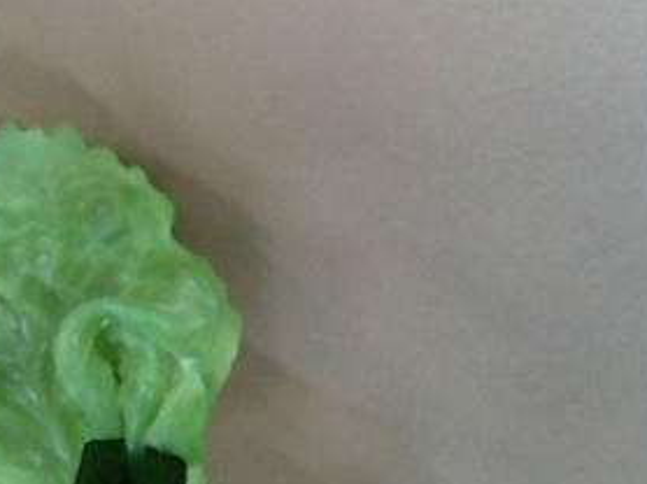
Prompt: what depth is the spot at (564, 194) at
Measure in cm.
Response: 14.8 cm

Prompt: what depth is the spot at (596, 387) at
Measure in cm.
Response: 16.4 cm

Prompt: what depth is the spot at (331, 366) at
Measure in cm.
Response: 16.4 cm

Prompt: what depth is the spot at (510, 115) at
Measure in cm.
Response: 14.2 cm

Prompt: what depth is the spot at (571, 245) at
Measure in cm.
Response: 15.2 cm

